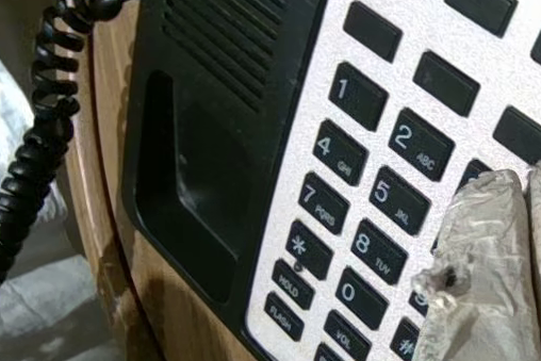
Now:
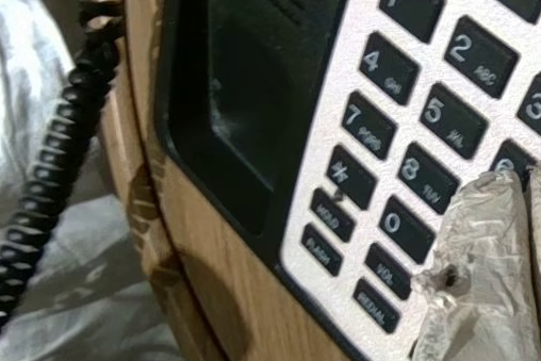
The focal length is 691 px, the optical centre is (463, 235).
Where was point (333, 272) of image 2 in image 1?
[295, 337]
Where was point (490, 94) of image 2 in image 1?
[430, 177]
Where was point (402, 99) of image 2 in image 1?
[352, 180]
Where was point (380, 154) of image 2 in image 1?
[335, 230]
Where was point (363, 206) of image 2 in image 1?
[321, 276]
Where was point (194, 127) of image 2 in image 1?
[161, 199]
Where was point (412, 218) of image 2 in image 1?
[365, 287]
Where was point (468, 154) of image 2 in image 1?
[413, 231]
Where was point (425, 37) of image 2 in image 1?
[371, 126]
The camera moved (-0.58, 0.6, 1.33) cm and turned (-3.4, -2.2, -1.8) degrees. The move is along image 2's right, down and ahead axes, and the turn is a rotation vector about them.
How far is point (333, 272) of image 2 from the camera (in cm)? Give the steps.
In image 1: (295, 337)
Lens distortion: small
With the camera's turn undone = (295, 337) rotated by (3.4, 2.2, 1.8) degrees = (321, 290)
Parallax in y = 290 − 272 = 18 px
Pixels from centre = 290 − 235 = 55 px
Depth = (focal length × move down − pixels from centre × move ahead) / parallax = (691 × 0.6 − 55 × 1.33) / 18 = (414.6 − 73.15) / 18 = 341.45 / 18 = 19.0 cm
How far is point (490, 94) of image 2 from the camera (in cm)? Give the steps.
In image 1: (430, 177)
Lens distortion: small
With the camera's turn undone = (430, 177) rotated by (3.4, 2.2, 1.8) degrees = (459, 135)
Parallax in y = 135 − 94 = 41 px
Pixels from centre = 135 − 235 = -100 px
Depth = (focal length × move down − pixels from centre × move ahead) / parallax = (691 × 0.6 − (-100) × 1.33) / 41 = (414.6 − (-133)) / 41 = 547.6 / 41 = 13.4 cm
